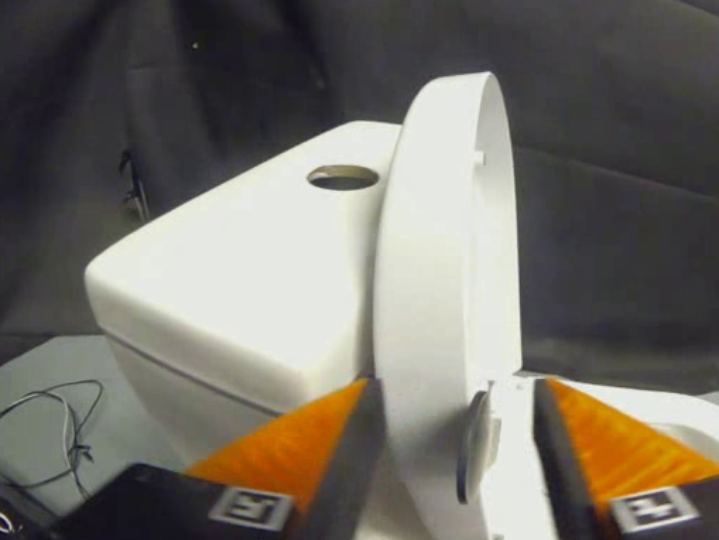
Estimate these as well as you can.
3D dist point column 157, row 289 to the tank at column 245, row 290: 4.2 cm
3D dist point column 98, row 17 to point column 188, row 332: 103.1 cm
3D dist point column 716, row 344 to point column 154, row 214: 147.6 cm
3D dist point column 592, row 373 to point column 133, row 130: 130.2 cm
camera range to the tank at column 245, row 290: 19.6 cm
point column 133, row 130 observed depth: 98.8 cm
camera range to point column 154, row 214: 111.7 cm
point column 157, row 289 depth from viewpoint: 19.6 cm
